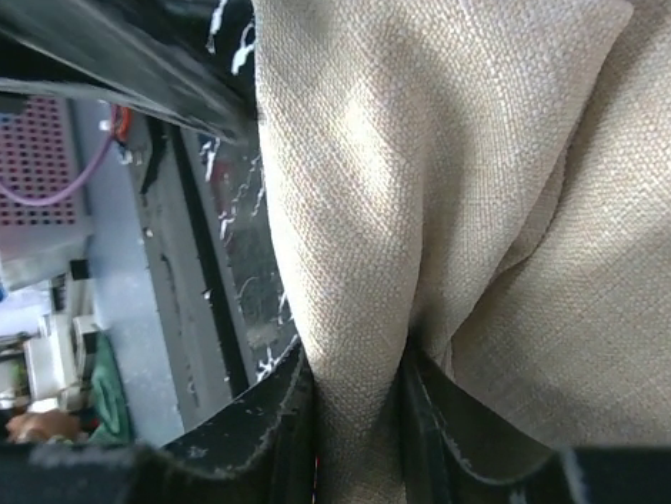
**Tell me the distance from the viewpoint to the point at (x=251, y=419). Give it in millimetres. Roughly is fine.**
roughly 88 mm

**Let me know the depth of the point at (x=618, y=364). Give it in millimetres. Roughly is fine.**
roughly 102 mm

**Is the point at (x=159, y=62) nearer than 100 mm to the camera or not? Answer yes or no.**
yes

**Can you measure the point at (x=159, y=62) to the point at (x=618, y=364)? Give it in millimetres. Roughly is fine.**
roughly 96 mm

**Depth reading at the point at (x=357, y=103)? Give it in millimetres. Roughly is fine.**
roughly 104 mm

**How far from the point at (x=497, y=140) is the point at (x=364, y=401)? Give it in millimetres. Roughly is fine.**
roughly 58 mm

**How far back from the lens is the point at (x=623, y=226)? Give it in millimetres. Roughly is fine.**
roughly 99 mm

